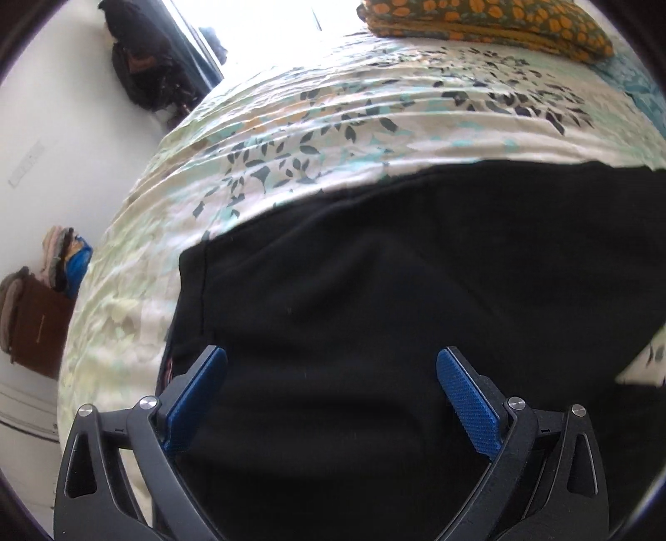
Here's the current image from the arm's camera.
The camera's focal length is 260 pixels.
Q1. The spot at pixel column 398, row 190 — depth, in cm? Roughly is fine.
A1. Approximately 18 cm.

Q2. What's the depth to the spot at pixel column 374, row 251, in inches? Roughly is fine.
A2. Approximately 6 in.

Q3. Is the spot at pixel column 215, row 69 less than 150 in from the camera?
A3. Yes.

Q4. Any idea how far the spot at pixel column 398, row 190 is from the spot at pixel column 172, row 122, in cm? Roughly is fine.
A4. Approximately 255 cm.

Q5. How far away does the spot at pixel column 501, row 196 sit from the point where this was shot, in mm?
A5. Approximately 156 mm.

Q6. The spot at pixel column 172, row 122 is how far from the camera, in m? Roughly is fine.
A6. Approximately 1.74 m.

